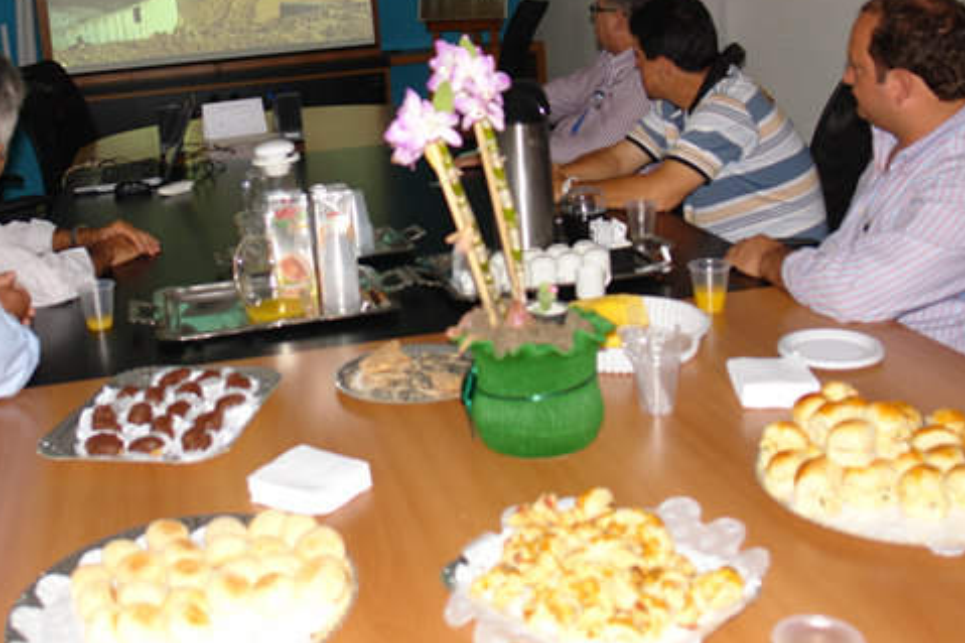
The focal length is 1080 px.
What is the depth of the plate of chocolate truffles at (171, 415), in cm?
155.1
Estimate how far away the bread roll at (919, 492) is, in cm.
114.2
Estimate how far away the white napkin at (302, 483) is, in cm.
132.2
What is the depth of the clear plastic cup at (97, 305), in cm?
204.5
